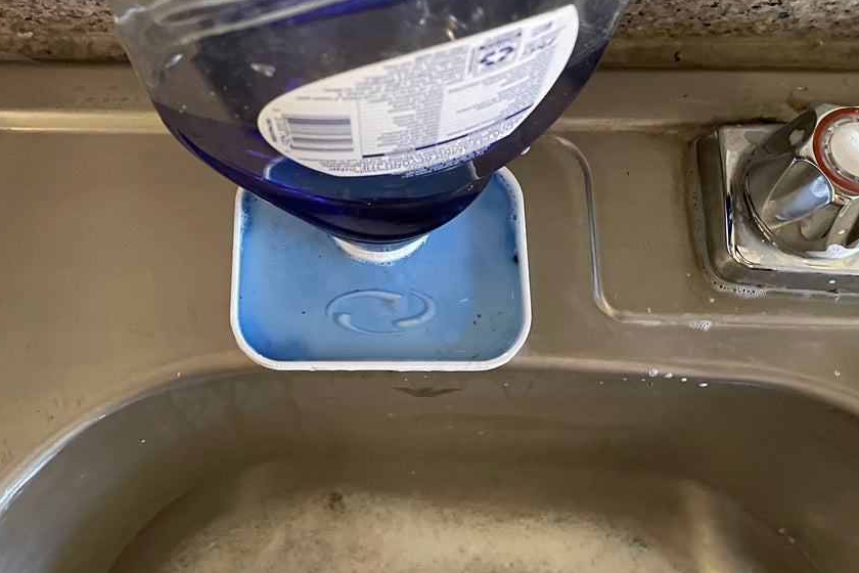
how far the chrome faucet handle at (829, 180) from the white product label at (423, 100)
Measure in m.
0.183 meters
Estimate depth: the white product label at (423, 100). Measure in m.
0.265 meters
